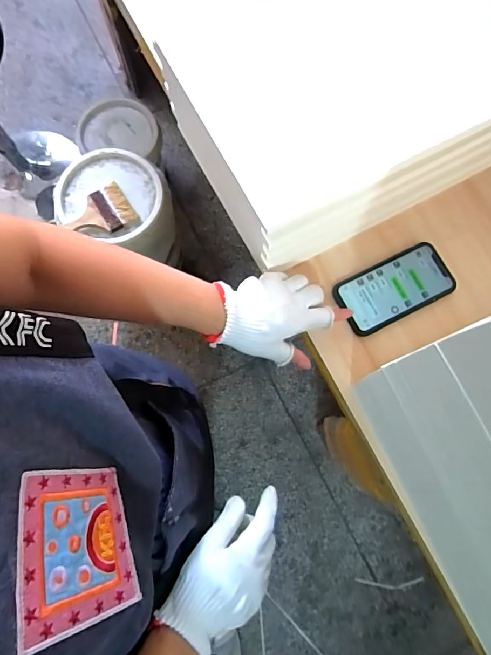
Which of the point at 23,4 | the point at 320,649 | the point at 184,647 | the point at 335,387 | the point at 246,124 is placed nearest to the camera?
the point at 184,647

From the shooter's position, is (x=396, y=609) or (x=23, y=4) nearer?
(x=396, y=609)

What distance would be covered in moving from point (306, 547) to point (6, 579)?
1.189 m

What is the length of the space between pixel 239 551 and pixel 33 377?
0.961 feet

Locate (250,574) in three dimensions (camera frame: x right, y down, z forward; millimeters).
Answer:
(4, 239, 404)

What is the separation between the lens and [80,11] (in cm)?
160.6

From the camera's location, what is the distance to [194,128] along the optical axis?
56.1cm

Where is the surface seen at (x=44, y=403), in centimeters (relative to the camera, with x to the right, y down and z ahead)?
(-11.3, 4.3, 23.4)

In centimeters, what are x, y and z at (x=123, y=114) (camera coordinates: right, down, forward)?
(-37.0, -64.6, 126.1)

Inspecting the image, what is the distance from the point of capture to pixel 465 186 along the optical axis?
572 millimetres

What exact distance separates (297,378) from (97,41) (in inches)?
56.71

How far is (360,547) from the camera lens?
1.227 m

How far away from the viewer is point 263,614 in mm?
1171

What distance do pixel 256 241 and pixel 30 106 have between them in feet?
4.727

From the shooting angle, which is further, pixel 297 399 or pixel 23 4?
pixel 23 4

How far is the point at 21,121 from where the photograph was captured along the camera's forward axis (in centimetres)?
151.4

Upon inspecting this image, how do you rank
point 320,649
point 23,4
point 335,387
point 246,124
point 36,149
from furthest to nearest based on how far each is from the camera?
point 23,4 → point 36,149 → point 320,649 → point 246,124 → point 335,387

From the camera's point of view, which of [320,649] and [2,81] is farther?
[2,81]

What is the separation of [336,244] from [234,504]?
0.348 metres

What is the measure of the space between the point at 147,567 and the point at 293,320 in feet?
0.906

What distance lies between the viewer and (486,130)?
0.461m

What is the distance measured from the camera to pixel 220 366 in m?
1.324

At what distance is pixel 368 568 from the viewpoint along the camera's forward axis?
121.0 cm
